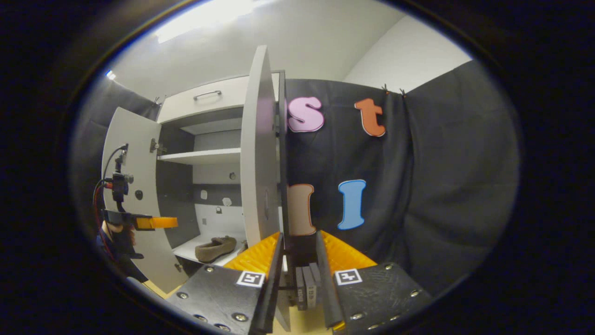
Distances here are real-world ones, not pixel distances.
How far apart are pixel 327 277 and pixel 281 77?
0.541 meters

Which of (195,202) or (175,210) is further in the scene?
(195,202)

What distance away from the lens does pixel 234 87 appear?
0.391 m

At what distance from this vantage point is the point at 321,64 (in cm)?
146.8

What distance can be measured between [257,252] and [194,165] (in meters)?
0.763

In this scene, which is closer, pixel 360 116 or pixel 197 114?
pixel 197 114

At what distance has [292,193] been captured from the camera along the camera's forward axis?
0.686 m

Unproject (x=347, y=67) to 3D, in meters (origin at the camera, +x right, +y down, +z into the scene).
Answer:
(0.664, -1.594, 1.484)

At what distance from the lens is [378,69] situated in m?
1.060

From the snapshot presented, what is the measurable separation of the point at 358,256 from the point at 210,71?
2.208 m

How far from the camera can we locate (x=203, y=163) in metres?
0.605

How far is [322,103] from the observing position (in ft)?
2.330

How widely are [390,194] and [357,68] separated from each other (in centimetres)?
185.4

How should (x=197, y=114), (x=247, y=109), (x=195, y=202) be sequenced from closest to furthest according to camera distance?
1. (x=247, y=109)
2. (x=197, y=114)
3. (x=195, y=202)

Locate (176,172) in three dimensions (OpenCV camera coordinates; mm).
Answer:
(-559, 10, 518)

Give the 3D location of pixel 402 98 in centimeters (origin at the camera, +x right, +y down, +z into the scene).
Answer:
(72.1, -56.8, 73.7)

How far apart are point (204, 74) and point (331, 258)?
2.236m

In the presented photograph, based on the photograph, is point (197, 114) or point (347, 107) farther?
point (347, 107)

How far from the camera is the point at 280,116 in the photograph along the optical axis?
0.384 metres

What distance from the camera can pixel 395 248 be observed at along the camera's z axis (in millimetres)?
738

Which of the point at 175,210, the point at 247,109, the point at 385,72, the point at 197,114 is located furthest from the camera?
the point at 385,72

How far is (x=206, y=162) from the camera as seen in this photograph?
59.3cm

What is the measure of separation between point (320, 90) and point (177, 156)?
779mm
